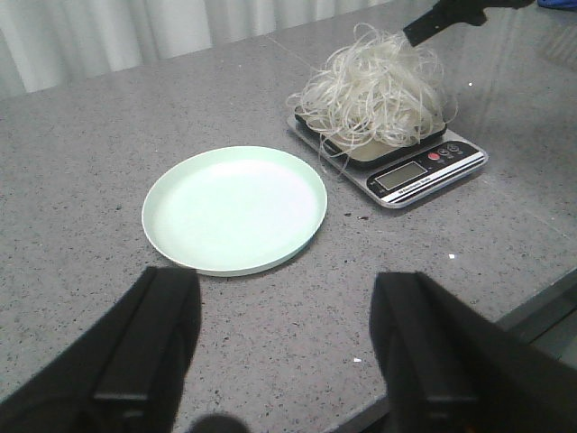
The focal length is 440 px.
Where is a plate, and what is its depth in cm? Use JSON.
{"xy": [233, 211], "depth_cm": 44.9}
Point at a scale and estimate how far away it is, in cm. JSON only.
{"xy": [395, 176], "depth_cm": 45.8}
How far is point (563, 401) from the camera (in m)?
0.065
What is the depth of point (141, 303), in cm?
9.4
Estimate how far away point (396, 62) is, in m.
0.457
